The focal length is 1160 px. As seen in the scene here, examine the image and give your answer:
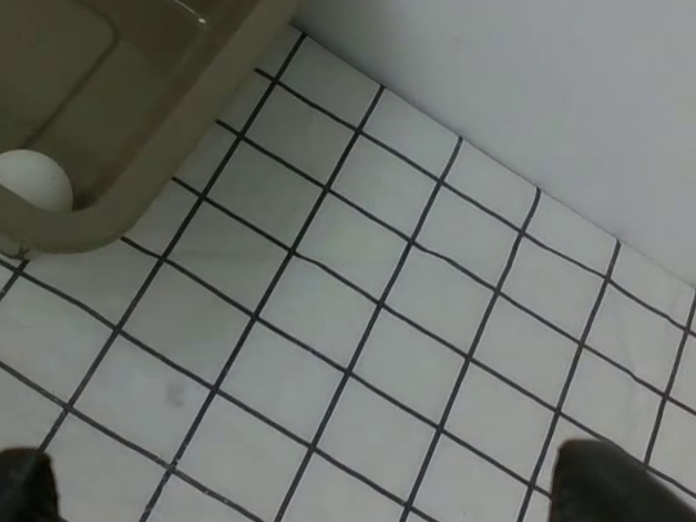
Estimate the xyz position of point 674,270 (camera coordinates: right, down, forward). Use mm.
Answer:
(170, 5, 624)

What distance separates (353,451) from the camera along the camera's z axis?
51.2 cm

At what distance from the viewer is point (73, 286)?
492mm

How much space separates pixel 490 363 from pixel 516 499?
6.5cm

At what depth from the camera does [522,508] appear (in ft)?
1.750

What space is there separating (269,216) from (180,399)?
0.103 metres

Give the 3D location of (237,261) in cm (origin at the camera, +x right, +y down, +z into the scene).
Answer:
(-5.0, 0.0, 52.9)

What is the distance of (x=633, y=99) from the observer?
0.548 m

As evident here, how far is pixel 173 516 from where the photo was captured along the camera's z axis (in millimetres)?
468

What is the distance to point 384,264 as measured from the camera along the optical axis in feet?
1.838

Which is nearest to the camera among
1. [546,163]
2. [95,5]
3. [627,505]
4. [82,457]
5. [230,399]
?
[627,505]

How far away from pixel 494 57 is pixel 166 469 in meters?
0.249

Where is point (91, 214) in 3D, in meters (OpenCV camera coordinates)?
(-0.091, -0.017, 0.408)

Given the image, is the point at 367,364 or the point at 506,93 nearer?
the point at 367,364

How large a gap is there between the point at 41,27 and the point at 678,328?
351mm

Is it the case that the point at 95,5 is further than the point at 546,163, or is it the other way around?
the point at 546,163

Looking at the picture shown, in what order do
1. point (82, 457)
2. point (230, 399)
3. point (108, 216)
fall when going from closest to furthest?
point (108, 216) < point (82, 457) < point (230, 399)

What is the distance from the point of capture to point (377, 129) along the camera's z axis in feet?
1.944

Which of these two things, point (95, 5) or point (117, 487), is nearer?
point (117, 487)

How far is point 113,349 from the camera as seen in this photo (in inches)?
19.20

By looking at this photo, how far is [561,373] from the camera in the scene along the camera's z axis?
0.572 metres

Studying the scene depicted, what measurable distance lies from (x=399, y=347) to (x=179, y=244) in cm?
11.3

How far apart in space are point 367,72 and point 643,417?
0.220 m
